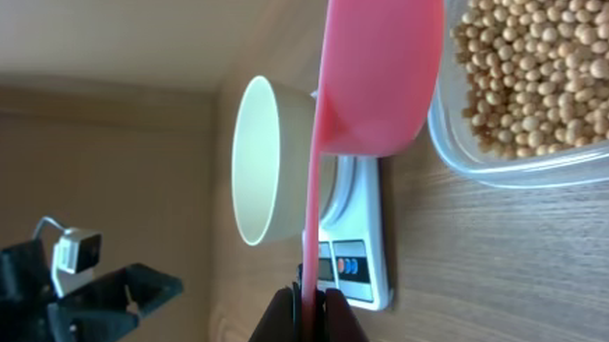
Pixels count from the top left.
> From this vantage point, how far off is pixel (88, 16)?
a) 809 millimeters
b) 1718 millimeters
a
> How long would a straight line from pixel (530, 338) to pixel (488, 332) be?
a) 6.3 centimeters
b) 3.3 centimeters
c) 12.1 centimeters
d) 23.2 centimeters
b
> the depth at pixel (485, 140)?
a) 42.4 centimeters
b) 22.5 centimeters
b
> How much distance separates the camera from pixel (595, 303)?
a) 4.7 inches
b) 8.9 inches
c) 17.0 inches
b
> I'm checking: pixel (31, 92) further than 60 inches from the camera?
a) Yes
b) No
b
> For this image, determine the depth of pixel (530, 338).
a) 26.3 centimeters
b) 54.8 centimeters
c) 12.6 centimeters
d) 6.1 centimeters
a
